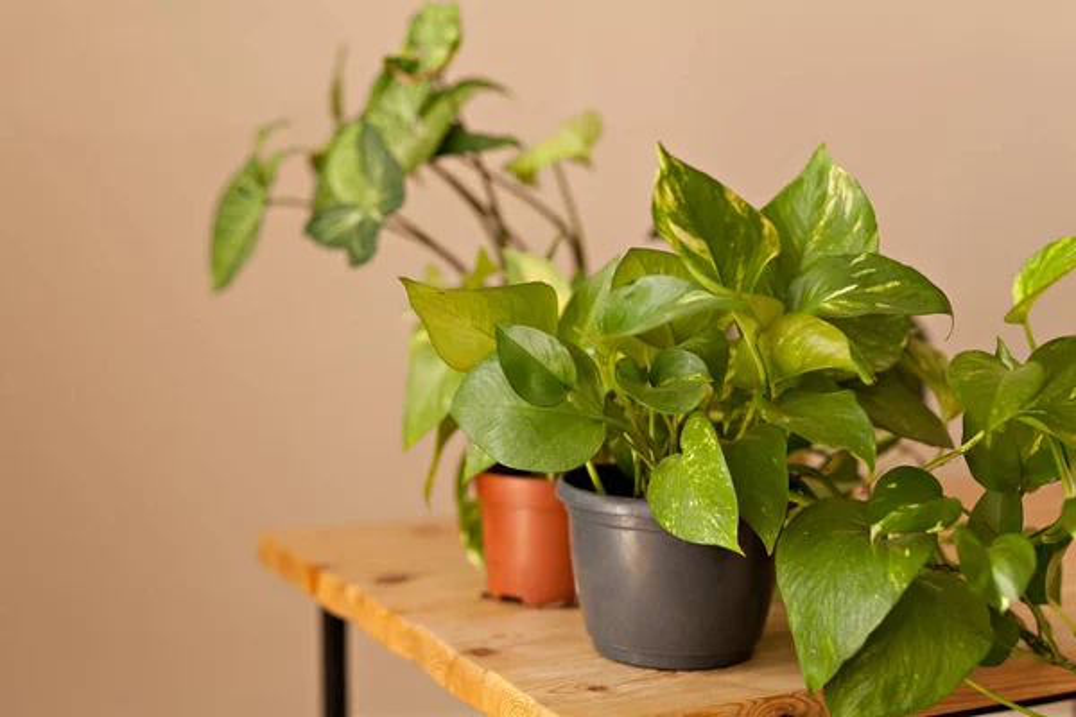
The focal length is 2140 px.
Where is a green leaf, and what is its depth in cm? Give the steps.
Position in the image: (840, 583)
Edges: (811, 689), (863, 504)
Size in the image = √((863 - 811)² + (689 - 504)²) = 192 px
Real size ≈ 11.1 cm
Distance from the camera = focal length · real size / size in the image = 2140 · 11.1 / 192 = 123.7 cm
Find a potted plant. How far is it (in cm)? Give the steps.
Position in the image: (705, 402)
Edges: (580, 592), (863, 194)
Size in the image = √((863 - 580)² + (592 - 194)²) = 488 px
Real size ≈ 30.7 cm
Distance from the camera = focal length · real size / size in the image = 2140 · 30.7 / 488 = 134.6 cm
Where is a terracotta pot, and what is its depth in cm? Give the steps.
Position in the image: (526, 540)
Edges: (506, 475), (544, 604)
Size in the image = √((544 - 506)² + (604 - 475)²) = 134 px
Real size ≈ 10.1 cm
Distance from the camera = focal length · real size / size in the image = 2140 · 10.1 / 134 = 161.3 cm
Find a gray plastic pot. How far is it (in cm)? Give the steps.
Position in the image: (662, 585)
Edges: (556, 493), (754, 646)
Size in the image = √((754 - 556)² + (646 - 493)²) = 250 px
Real size ≈ 16.2 cm
Distance from the camera = focal length · real size / size in the image = 2140 · 16.2 / 250 = 138.7 cm
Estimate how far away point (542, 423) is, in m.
1.341
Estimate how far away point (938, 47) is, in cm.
197.3
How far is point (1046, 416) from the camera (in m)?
1.257
